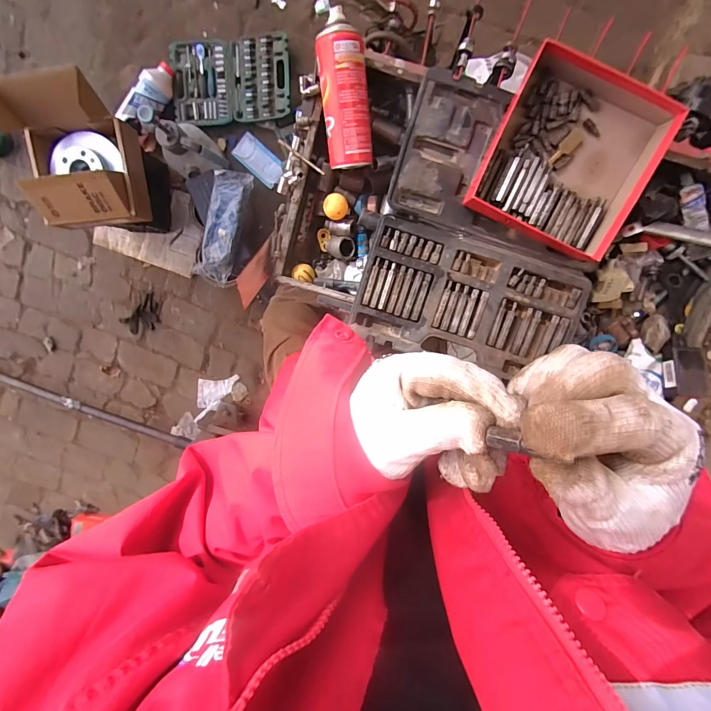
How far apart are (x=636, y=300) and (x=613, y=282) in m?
0.081

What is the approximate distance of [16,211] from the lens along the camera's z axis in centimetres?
130.5

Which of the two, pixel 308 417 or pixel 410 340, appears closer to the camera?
pixel 308 417

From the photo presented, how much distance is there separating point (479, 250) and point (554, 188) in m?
0.126

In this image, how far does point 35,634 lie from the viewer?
199 millimetres

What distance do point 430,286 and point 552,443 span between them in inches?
16.94

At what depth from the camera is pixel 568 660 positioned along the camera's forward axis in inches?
5.88

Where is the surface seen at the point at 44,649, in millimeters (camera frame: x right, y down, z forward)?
(-167, 158, 196)

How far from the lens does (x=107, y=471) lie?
148.4 cm

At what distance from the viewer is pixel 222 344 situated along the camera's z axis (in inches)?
52.59

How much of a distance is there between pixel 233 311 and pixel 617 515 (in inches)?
50.74

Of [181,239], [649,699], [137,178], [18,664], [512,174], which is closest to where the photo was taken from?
[649,699]

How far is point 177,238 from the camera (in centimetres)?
129.2

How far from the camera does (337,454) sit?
0.226 metres

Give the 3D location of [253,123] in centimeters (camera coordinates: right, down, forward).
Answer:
(-33.1, -75.8, 118.1)

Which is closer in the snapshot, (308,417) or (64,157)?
(308,417)

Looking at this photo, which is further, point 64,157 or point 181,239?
point 181,239

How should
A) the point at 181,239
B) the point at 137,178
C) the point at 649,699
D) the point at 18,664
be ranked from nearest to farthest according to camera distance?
the point at 649,699 < the point at 18,664 < the point at 137,178 < the point at 181,239

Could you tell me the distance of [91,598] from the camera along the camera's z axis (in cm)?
22.0

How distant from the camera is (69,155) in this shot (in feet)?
3.309

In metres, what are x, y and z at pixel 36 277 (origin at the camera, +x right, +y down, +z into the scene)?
(-1.163, -0.287, 1.328)

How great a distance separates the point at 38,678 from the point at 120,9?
5.587 ft

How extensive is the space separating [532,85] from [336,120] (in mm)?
267
